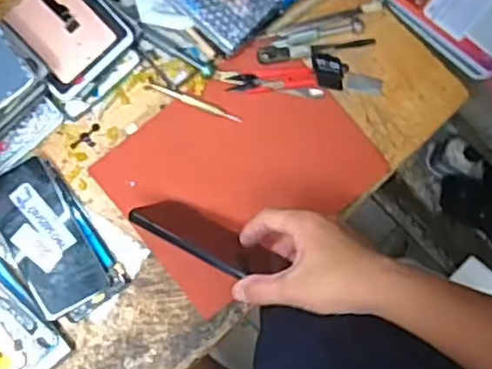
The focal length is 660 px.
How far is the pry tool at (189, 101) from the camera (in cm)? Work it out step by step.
Opposite edges: (148, 83), (241, 121)
Actual size across the view ~ 11.0 cm
Size in the image = sqrt((241 - 148)**2 + (121 - 83)**2) = 100 px
Depth = focal length * actual size / size in the image = 660 * 11.0 / 100 = 72.6 cm
